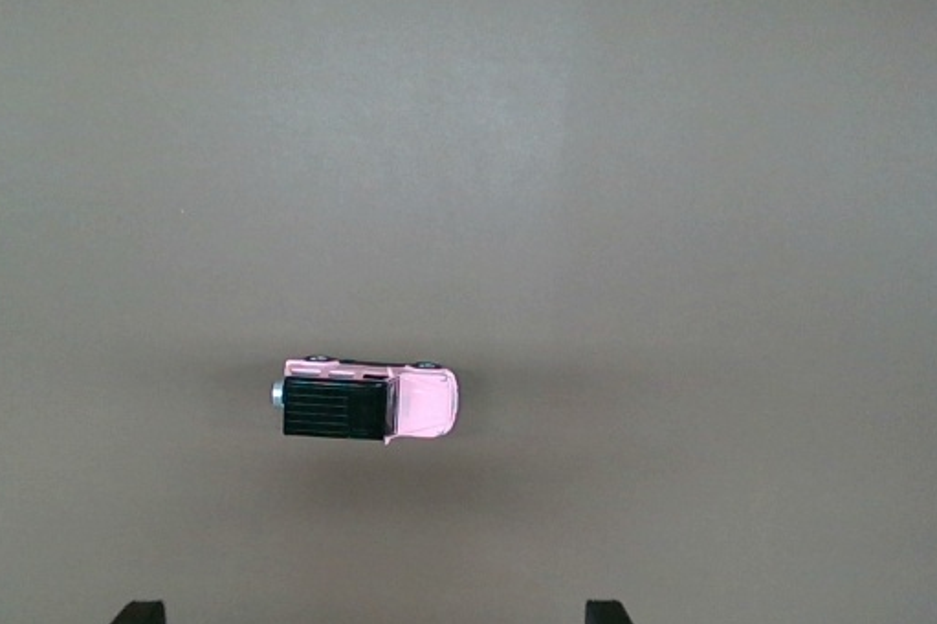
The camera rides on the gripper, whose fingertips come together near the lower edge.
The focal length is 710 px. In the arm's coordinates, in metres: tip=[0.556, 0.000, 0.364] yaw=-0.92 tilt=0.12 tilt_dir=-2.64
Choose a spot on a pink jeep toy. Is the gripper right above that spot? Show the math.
Pink jeep toy: pixel (329, 397)
Going straight down, the gripper lands at: (416, 327)
Gap right in the image: about -0.059 m
Gap up in the image: about -0.037 m
Image right, in the arm's axes = (cos(yaw), sin(yaw)) = (cos(-0.92), sin(-0.92)) = (0.606, -0.796)
Image up, in the arm's axes = (-sin(yaw), cos(yaw)) = (0.796, 0.606)
Move = gap right * image right + gap up * image up = -0.059 * (0.606, -0.796) + (-0.037) * (0.796, 0.606) = (-0.065, 0.025) m
New position = tip + move = (0.556, 0.000) + (-0.065, 0.025) = (0.491, 0.025) m
Length of the move = sqrt((-0.065)^2 + 0.025^2) = 0.070 m
Lined up (within 0.02 m)? 0.070 >= 0.02, so no
